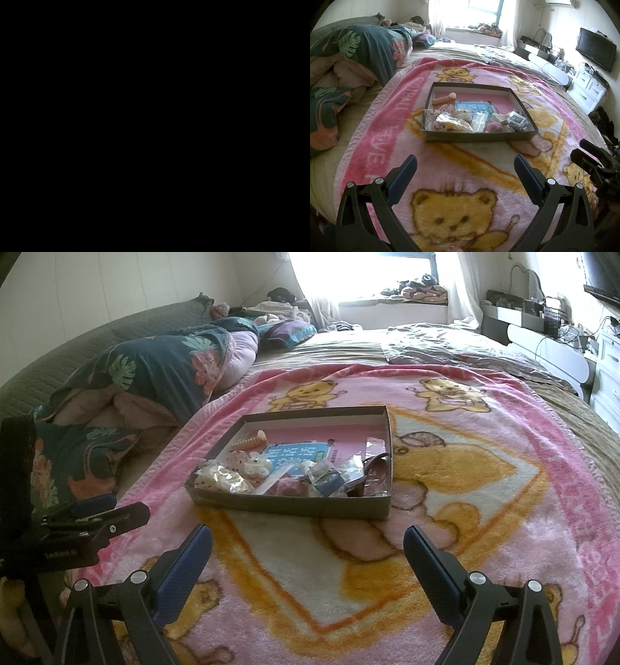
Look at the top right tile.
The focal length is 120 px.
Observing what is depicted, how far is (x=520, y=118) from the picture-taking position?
27.4 centimetres

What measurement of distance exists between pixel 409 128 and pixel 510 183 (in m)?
0.267

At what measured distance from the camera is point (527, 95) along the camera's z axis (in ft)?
1.657

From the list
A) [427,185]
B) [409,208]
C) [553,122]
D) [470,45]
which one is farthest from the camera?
[470,45]

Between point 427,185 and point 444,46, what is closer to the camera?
point 427,185

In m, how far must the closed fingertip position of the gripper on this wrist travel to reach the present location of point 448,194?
0.105

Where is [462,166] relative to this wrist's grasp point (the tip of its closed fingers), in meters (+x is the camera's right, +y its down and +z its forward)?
(-0.004, 0.051, 0.097)

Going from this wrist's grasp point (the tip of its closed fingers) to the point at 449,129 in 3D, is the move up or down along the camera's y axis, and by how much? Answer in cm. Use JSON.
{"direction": "up", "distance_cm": 2.3}

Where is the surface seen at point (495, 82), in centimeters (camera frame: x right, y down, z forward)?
(15.0, -19.6, 53.8)

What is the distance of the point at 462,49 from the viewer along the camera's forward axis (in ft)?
3.534

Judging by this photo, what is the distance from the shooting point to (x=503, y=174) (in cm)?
22.1

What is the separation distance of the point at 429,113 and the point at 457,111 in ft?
0.238

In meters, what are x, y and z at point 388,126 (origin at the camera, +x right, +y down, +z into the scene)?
(-0.208, 0.008, 0.276)

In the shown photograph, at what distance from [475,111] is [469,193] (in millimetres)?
231

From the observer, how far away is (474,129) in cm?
28.0

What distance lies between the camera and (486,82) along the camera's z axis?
52.3cm

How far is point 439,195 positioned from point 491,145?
0.163 m

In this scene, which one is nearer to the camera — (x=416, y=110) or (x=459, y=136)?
(x=459, y=136)

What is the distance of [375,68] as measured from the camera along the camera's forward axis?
0.990 ft

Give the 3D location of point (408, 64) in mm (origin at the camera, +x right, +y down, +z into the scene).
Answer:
(-350, -368, 619)

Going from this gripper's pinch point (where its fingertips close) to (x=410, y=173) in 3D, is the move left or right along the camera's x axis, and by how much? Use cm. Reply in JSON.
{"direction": "left", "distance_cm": 4.8}

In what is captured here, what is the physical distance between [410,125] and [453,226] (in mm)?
254

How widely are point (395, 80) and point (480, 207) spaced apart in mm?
493

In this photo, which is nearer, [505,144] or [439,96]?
[505,144]

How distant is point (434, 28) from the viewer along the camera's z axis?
1816 millimetres

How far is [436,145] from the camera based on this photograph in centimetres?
25.6

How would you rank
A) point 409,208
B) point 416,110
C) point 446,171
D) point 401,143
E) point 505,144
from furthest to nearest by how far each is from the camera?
point 416,110
point 505,144
point 401,143
point 446,171
point 409,208
